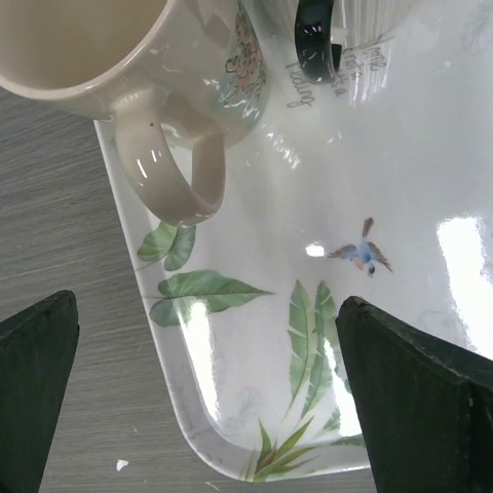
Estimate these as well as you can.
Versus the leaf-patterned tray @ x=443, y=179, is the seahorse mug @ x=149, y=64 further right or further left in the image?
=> left
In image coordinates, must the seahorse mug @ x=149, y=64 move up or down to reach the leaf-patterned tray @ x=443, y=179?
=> down
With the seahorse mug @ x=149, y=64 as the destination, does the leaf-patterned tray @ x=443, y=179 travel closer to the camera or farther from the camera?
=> closer
